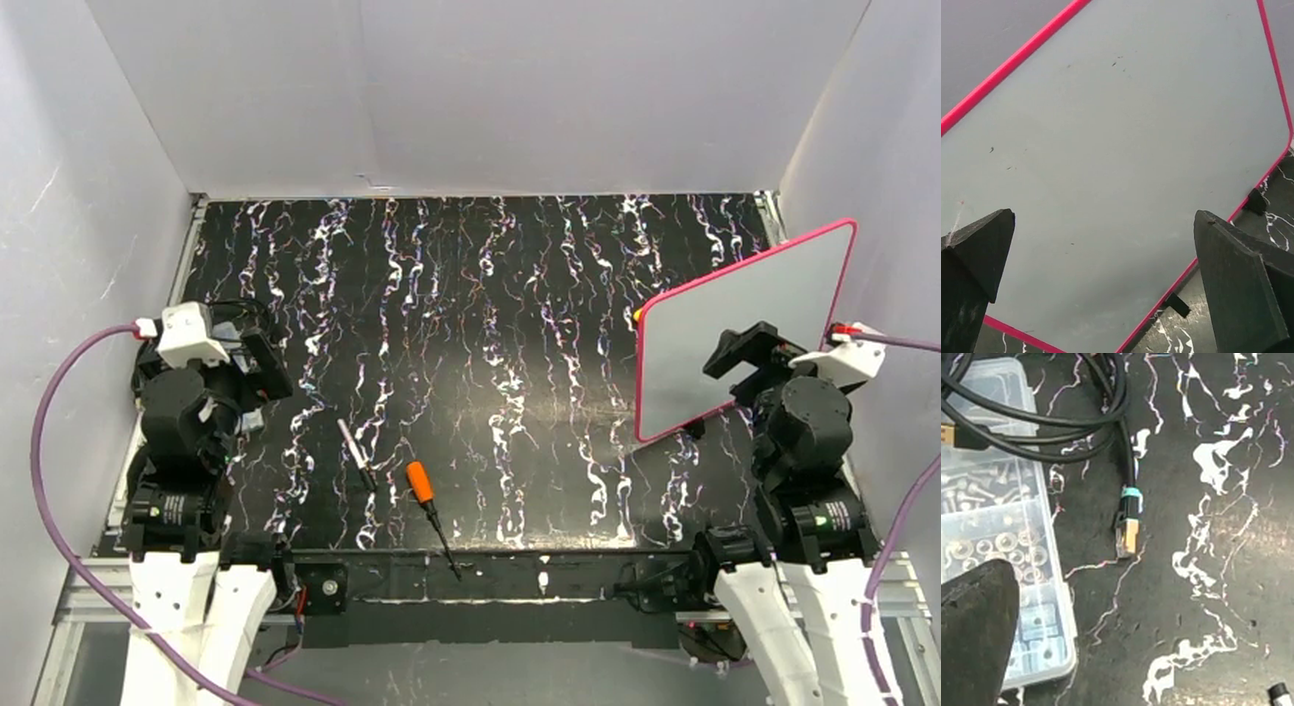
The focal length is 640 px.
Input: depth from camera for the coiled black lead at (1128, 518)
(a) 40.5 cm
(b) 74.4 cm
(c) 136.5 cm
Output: a
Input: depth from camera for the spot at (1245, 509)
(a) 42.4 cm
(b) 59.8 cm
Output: a
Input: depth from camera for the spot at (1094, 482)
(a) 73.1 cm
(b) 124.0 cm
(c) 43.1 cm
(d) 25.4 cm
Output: c
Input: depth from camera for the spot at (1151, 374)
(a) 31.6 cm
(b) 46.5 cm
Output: b
